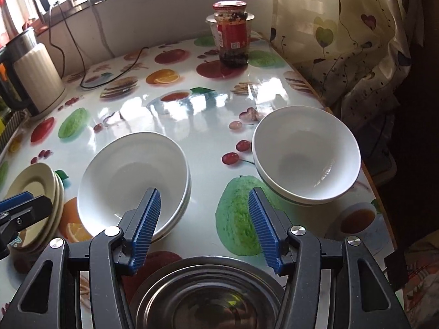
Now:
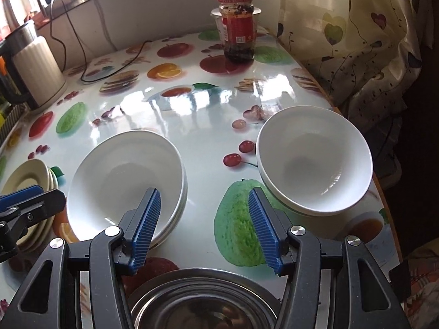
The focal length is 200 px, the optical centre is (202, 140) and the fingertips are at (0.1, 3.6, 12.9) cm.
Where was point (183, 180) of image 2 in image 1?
[187, 176]
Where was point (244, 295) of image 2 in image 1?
[247, 281]
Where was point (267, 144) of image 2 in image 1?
[262, 143]
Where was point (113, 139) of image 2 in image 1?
[118, 141]
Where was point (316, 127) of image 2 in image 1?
[308, 125]
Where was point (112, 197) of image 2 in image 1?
[119, 195]
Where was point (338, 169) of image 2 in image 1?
[329, 163]
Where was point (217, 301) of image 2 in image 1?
[222, 289]
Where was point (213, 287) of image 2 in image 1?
[218, 275]
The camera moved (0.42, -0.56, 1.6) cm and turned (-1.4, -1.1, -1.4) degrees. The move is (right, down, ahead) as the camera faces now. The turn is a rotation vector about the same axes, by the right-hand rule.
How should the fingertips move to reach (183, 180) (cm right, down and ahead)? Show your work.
Match in image 1: (187, 176)
Lens distortion: small
Without the rotation = (187, 176) rotated by (1.4, 1.1, 1.4) degrees = (190, 171)
Disparity in y = 171 − 180 = -9 px, too small to triangulate
Depth ≈ 13.4 cm
Right of the camera = (x − centre x) × depth / focal length = (183 − 202) × 13.4 / 200 = -1.3 cm
Down from the camera = (y − centre y) × depth / focal length = (180 − 140) × 13.4 / 200 = 2.7 cm
Offset = (right, down, depth) − fingertips = (-1.3, 2.7, 13.4) − (0.1, 3.6, 12.9) = (-1.4, -0.9, 0.5) cm
Is that point where the fingertips would close? maybe
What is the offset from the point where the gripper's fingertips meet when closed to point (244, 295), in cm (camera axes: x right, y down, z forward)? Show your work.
Match in image 1: (247, 281)
Lens distortion: too large to triangulate
Depth ≈ 11.0 cm
Right of the camera ≈ 3.0 cm
Down from the camera ≈ 11.2 cm
Offset = (right, down, depth) − fingertips = (3.0, 11.2, 11.0) − (0.1, 3.6, 12.9) = (2.9, 7.6, -1.9) cm
Is that point where the fingertips would close? no
